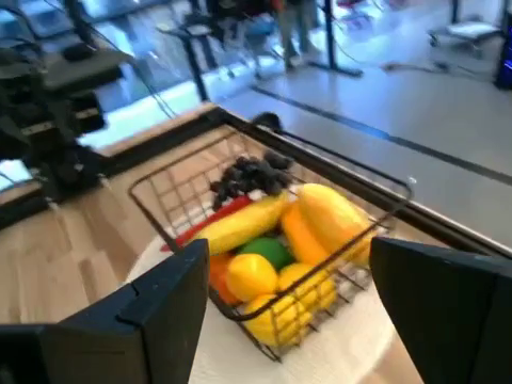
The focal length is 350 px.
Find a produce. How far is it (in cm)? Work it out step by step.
Pixel: (251, 273)
Edge pixels: (226, 283), (273, 268)
Span in pixels = √((273 - 226)² + (283 - 268)²) = 49 px
Real span ≈ 5.6 cm
Depth = focal length × real span / span in pixels = 350 × 5.6 / 49 = 40.0 cm
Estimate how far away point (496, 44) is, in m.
3.279
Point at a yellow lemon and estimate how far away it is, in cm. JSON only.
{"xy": [315, 292], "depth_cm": 36.9}
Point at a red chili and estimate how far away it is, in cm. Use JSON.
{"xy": [237, 204], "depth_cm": 47.8}
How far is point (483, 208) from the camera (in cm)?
166.9
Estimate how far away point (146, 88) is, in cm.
366.3
